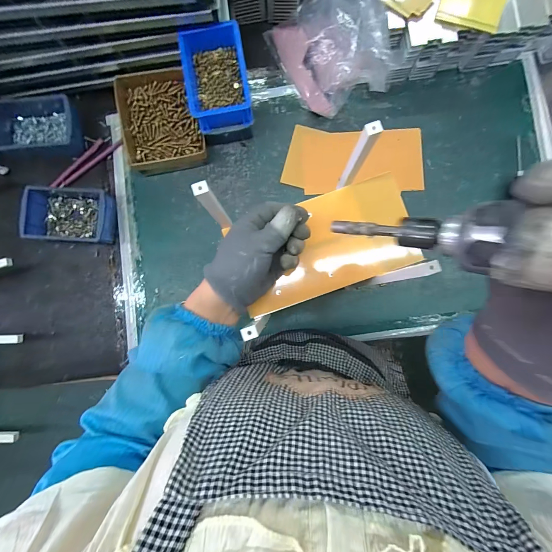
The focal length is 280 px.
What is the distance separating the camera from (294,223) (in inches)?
11.09

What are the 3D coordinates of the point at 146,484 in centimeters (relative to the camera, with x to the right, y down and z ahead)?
(-8.8, 14.2, 18.9)

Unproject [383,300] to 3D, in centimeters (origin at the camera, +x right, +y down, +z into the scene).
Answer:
(20.0, 4.5, 51.7)

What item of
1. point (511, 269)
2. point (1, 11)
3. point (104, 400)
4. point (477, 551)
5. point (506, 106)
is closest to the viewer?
point (511, 269)

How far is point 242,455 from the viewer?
184 mm

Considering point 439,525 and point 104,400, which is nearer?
point 439,525

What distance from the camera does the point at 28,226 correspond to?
0.51 m

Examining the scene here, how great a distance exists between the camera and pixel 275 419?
21.3cm

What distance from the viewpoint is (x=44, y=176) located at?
1.784 feet

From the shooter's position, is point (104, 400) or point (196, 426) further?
point (104, 400)

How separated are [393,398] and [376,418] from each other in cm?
4.2

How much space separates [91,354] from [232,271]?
43.5 centimetres

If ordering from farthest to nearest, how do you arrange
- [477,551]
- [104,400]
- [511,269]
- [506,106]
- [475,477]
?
[506,106]
[104,400]
[475,477]
[477,551]
[511,269]

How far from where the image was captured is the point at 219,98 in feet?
1.59

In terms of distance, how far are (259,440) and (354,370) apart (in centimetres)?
22.0

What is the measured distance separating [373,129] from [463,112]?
46.3cm

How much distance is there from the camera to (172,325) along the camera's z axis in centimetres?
26.1

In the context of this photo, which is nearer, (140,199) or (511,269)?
(511,269)

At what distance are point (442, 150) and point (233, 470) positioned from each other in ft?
2.03

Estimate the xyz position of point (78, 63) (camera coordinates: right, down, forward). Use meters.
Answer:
(-0.374, -0.404, 0.528)

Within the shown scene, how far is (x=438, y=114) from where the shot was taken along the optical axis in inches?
21.50

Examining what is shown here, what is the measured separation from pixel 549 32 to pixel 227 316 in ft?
2.51

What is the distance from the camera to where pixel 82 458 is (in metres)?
0.24
